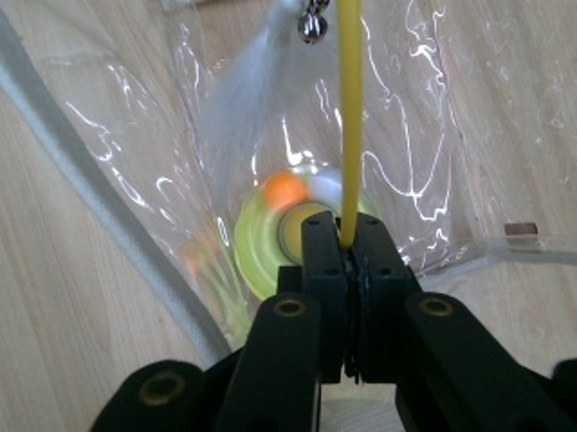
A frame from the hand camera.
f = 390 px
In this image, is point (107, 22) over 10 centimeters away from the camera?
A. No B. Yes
B.
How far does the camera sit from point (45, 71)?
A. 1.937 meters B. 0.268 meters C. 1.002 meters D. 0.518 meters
B.
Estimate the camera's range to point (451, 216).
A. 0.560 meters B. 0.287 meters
B.
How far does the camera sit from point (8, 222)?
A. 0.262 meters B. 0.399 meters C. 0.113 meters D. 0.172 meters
A.
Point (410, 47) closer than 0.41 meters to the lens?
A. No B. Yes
B.
